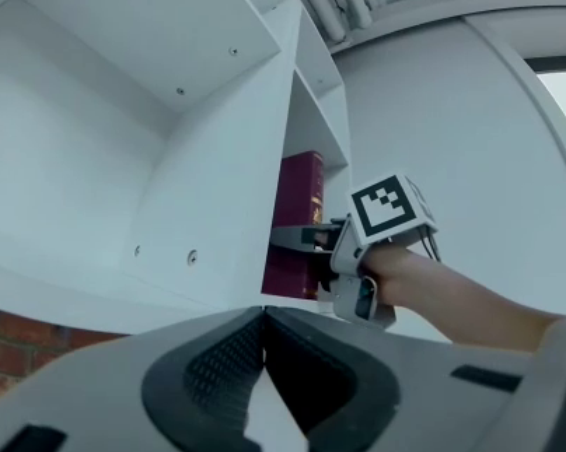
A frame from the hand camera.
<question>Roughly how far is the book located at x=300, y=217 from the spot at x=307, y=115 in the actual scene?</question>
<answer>approximately 17.8cm</answer>
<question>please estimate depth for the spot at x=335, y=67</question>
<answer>approximately 49.5cm</answer>
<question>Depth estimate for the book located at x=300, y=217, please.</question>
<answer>approximately 29.5cm</answer>
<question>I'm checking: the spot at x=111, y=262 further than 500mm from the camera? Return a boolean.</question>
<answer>false</answer>
